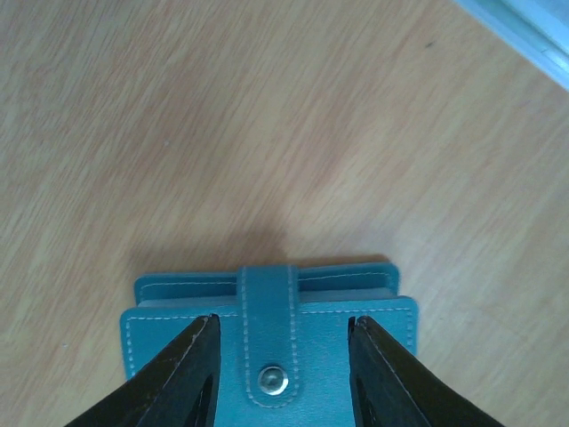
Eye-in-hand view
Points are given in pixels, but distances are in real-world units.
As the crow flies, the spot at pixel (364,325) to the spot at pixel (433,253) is seven centimetres.
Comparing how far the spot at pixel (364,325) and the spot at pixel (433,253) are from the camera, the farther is the spot at pixel (433,253).
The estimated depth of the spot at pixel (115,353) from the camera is fourteen centimetres.
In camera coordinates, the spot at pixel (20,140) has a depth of thirteen centimetres.
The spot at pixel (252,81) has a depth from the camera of thirteen centimetres.
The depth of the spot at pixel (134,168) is thirteen centimetres.
